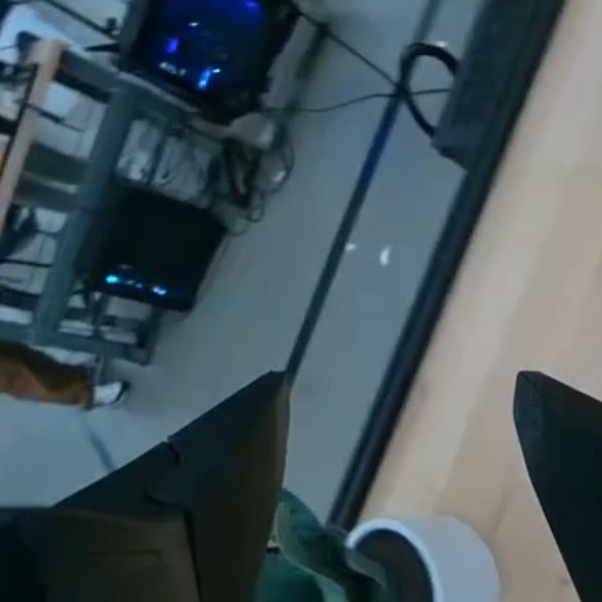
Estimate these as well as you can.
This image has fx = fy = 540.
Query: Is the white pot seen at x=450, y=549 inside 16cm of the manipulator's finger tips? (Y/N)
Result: N
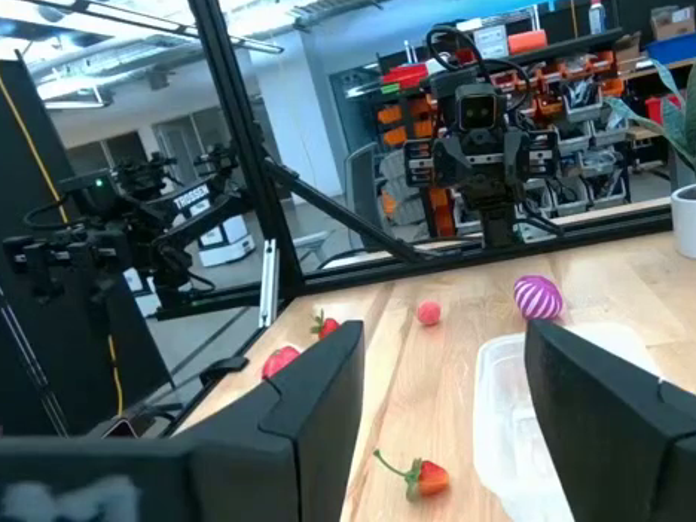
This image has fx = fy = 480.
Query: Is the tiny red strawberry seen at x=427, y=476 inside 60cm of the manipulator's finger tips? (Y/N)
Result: Y
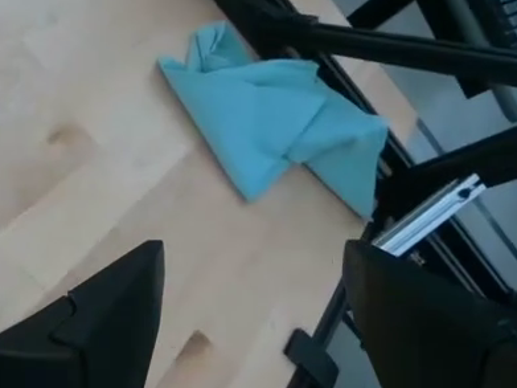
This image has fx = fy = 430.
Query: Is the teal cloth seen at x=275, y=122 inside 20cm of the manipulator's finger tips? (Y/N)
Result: N
